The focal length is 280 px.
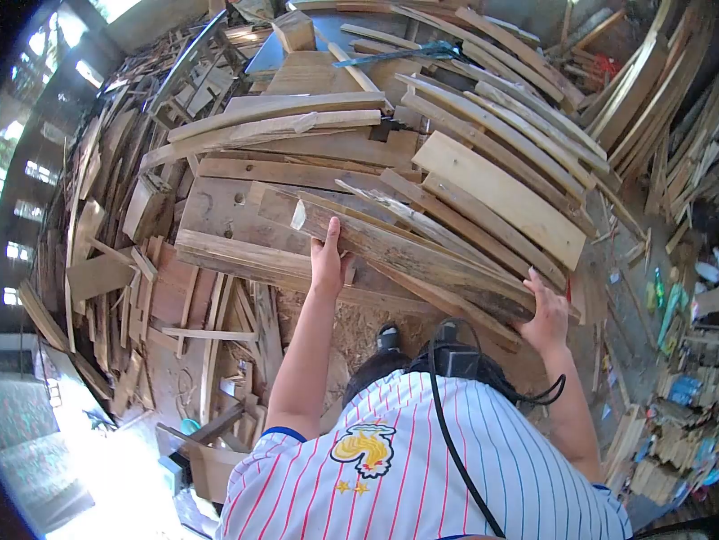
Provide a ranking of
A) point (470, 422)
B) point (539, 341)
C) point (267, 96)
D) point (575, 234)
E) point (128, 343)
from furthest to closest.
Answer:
1. point (128, 343)
2. point (267, 96)
3. point (575, 234)
4. point (539, 341)
5. point (470, 422)

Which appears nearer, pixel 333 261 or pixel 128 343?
pixel 333 261

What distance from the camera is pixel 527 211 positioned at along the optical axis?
1.761ft

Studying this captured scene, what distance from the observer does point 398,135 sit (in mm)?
617

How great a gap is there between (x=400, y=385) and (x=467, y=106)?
669 mm

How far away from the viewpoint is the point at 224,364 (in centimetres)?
143.3

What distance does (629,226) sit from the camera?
137.1cm

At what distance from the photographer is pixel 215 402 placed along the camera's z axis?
55.17 inches

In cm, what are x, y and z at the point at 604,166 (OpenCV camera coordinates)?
(69.7, -30.9, 52.3)

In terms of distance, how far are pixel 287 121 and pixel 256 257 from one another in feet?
1.111

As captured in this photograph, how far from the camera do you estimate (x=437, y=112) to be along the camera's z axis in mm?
571

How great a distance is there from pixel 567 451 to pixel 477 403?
0.677 ft

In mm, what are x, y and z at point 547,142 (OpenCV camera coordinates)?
(485, -341, 548)

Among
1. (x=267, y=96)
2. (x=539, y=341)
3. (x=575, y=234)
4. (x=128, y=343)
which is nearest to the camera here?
(x=539, y=341)

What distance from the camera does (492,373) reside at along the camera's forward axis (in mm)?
404

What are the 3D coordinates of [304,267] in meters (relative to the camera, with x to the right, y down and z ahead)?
(-0.122, -0.007, 0.606)

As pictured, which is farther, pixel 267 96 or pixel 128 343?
pixel 128 343

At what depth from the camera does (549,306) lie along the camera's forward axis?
0.422 m

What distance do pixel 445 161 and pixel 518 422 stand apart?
1.741 feet

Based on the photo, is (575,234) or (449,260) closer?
(449,260)

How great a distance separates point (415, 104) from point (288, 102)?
342 millimetres

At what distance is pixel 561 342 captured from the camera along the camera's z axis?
0.406 metres

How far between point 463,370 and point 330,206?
0.377 metres
